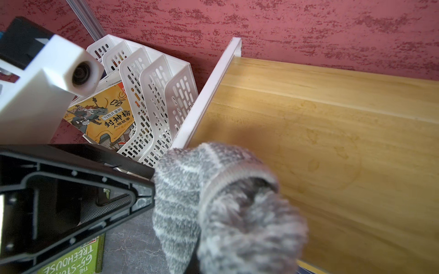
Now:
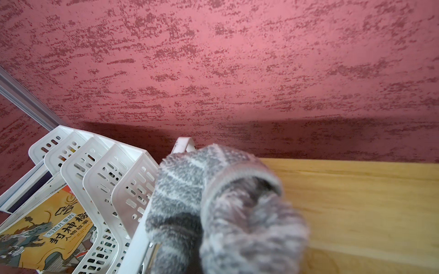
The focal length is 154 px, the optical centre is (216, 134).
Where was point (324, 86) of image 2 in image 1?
[348, 35]
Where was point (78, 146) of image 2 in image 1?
[125, 55]
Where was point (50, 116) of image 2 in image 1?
[97, 26]
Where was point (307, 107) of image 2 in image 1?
[328, 54]
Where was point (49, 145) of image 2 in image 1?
[100, 50]
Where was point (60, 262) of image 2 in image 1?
[108, 143]
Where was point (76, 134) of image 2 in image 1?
[124, 45]
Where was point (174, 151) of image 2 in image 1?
[232, 43]
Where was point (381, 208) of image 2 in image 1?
[351, 89]
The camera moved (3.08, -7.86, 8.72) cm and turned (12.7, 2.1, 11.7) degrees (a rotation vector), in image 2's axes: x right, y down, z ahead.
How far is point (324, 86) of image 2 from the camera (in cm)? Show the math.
Match in image 1: (348, 35)
Lens distortion: small, but non-square pixels can throw off triangulation
Depth by eye ≈ 24.5 cm
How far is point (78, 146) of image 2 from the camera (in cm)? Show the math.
Match in image 1: (125, 55)
Lens distortion: small, but non-square pixels can throw off triangulation
Depth by eye ≈ 38.0 cm
